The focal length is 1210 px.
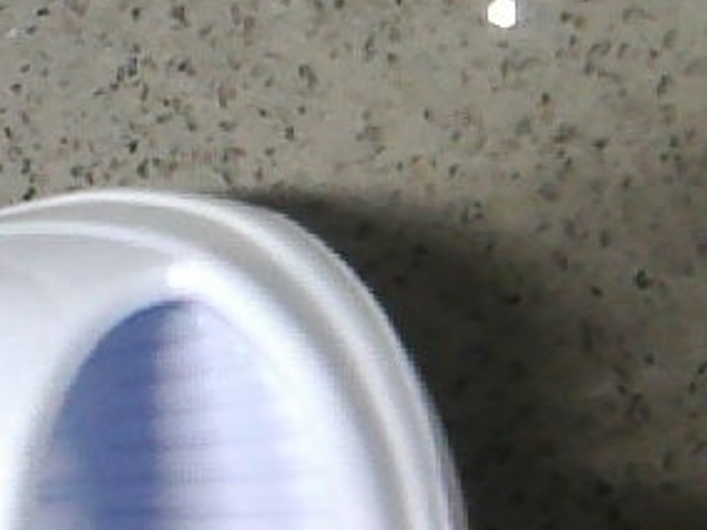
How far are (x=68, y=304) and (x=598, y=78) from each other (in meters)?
0.079

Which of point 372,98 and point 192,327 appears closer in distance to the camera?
point 192,327

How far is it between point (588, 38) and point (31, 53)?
97 millimetres

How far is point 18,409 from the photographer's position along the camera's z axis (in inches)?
5.71

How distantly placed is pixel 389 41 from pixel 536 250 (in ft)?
0.135

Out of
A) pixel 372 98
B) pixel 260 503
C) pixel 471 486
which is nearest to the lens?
pixel 260 503

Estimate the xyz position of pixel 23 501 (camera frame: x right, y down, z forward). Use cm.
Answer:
(-3.8, 2.7, 14.1)

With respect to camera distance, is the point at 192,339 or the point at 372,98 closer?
the point at 192,339

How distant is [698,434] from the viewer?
0.509ft

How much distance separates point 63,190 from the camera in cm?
20.6

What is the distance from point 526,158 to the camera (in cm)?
17.4

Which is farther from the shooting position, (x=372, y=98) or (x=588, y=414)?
(x=372, y=98)

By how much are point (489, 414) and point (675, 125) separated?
47 millimetres

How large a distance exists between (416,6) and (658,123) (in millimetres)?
42

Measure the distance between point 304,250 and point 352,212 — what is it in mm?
44

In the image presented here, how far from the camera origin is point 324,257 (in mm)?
140

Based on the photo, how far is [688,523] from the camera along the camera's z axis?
15.3cm

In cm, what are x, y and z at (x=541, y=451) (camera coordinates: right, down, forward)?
(2.6, 2.5, 16.3)

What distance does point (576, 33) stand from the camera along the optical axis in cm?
17.5

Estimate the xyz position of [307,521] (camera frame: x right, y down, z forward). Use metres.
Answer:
(-0.005, 0.030, 0.141)

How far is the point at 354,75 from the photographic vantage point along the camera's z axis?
0.188 meters

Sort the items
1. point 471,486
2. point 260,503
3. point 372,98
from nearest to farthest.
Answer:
point 260,503 → point 471,486 → point 372,98

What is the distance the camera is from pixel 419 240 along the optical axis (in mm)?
178
